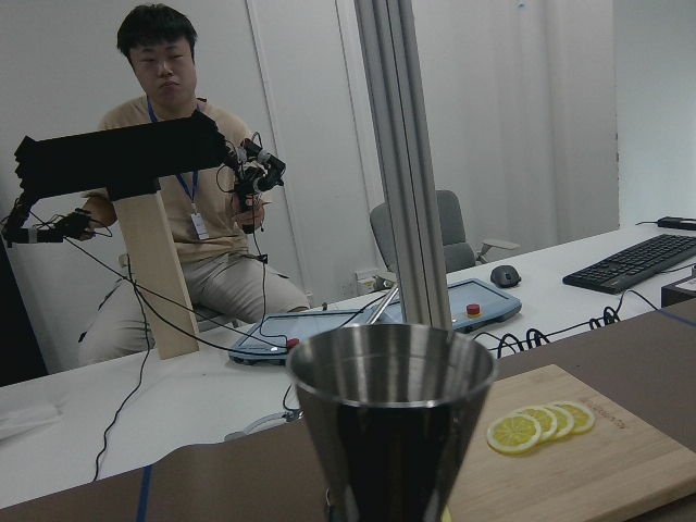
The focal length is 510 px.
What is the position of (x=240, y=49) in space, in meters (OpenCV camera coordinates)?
(-0.500, -0.995, 2.345)

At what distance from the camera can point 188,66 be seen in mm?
1485

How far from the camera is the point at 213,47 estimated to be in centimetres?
231.3

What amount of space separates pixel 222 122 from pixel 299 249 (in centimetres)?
103.9

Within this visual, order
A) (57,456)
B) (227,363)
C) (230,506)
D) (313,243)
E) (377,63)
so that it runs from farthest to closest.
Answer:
(313,243) → (227,363) → (57,456) → (377,63) → (230,506)

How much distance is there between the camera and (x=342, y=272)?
2746 millimetres

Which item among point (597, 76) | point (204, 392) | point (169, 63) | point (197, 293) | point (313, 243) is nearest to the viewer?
point (204, 392)

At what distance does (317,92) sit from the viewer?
97.98 inches

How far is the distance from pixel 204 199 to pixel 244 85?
99.2 centimetres

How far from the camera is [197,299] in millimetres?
1616

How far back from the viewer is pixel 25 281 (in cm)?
227.2

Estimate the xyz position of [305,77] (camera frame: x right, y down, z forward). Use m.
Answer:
(-0.212, -0.905, 2.457)

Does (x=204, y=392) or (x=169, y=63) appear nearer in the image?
(x=204, y=392)

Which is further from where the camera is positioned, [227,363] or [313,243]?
[313,243]

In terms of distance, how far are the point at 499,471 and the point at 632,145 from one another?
2.202 metres

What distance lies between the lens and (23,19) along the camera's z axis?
2079 millimetres

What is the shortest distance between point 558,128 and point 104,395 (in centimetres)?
230.7

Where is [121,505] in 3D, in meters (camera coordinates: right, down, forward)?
(-0.258, 0.274, 0.573)

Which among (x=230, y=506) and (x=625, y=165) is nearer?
(x=230, y=506)

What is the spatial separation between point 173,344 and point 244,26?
169.9 centimetres

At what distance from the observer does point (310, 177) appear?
257.9 cm

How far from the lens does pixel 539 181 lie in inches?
103.55

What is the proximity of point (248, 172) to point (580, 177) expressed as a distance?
1.849 metres
